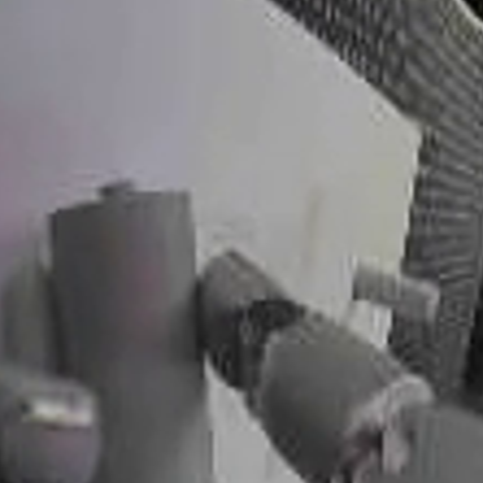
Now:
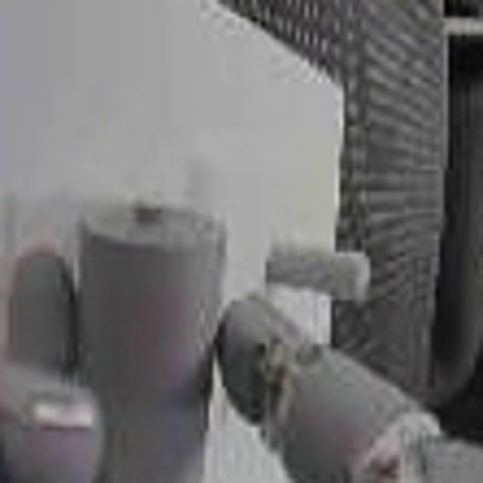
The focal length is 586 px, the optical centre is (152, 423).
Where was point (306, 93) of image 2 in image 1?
[387, 131]
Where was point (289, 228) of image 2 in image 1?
[366, 251]
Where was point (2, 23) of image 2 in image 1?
[195, 64]
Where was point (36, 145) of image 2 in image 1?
[209, 164]
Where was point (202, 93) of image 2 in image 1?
[318, 132]
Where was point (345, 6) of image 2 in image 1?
[427, 58]
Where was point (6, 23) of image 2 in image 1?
[198, 65]
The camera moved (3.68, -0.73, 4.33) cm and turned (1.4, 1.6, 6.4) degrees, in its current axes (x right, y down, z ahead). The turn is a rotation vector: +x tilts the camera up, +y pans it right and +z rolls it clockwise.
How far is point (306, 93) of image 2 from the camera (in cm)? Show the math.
Same point in image 1: (387, 131)
Lens distortion: too large to triangulate
Depth ≈ 27.4 cm
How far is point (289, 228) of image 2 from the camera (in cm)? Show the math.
Same point in image 1: (366, 251)
Lens distortion: too large to triangulate
Depth ≈ 27.4 cm
